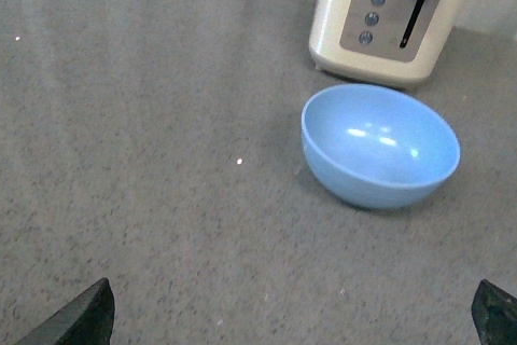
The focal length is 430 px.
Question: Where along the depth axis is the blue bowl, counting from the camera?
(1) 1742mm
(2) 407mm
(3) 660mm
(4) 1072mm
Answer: (2) 407mm

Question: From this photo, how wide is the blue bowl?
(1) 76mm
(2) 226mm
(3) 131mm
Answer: (3) 131mm

